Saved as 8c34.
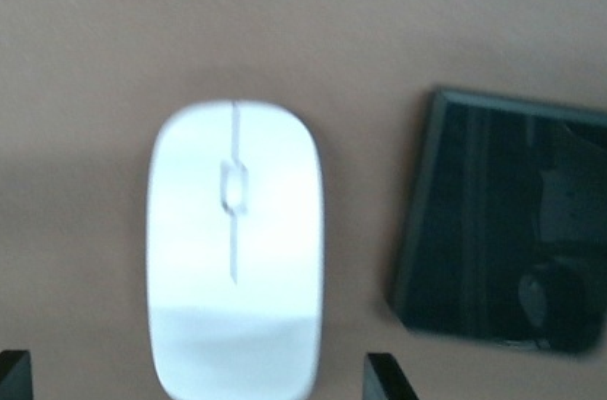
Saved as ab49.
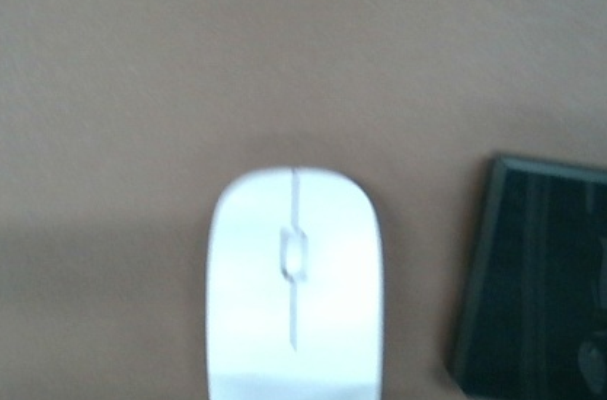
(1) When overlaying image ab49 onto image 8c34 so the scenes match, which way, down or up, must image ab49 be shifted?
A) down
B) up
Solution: B) up
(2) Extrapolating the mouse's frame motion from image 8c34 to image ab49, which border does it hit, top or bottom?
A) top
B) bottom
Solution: B) bottom
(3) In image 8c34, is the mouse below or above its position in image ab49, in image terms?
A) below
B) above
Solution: B) above
